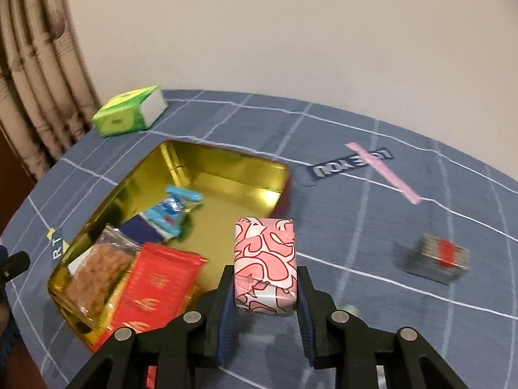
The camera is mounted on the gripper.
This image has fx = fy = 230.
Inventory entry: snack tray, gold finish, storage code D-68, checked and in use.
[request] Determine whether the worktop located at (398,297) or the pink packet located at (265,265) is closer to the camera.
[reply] The pink packet
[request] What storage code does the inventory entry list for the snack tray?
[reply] The storage code listed is D-68.
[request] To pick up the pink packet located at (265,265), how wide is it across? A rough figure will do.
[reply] 30 mm
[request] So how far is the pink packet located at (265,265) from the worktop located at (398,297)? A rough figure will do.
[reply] 154 mm
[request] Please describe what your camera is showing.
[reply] My black gripper is holding a small patterned block over a blue cloth with white lines, with a gold tray of packets to the left, a green box behind it and a small silver box with a red mark to the right.
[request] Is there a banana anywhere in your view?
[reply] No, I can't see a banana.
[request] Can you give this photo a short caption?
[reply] A black gripper holds a pink-and-white patterned item above a blue table with a shiny gold tray of packets.
